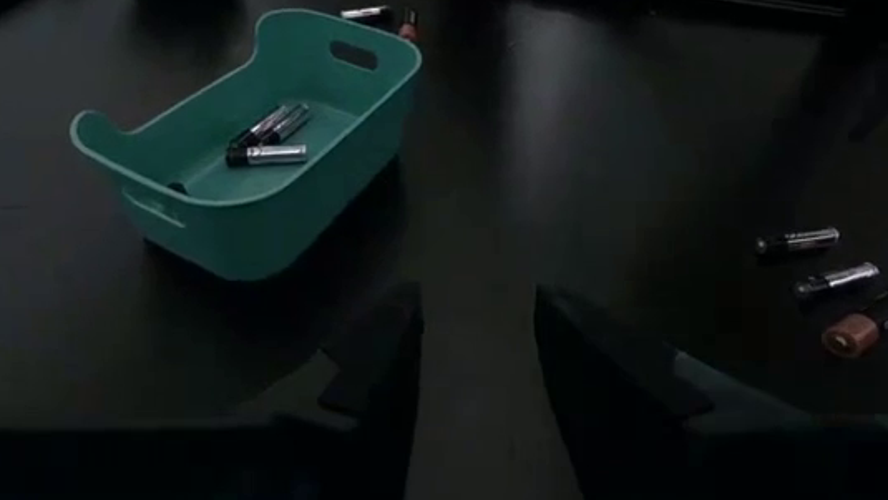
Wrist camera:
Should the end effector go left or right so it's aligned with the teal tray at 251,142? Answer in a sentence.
In the photo, the teal tray at 251,142 is found to the left of the gripper.

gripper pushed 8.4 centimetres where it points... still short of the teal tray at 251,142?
yes

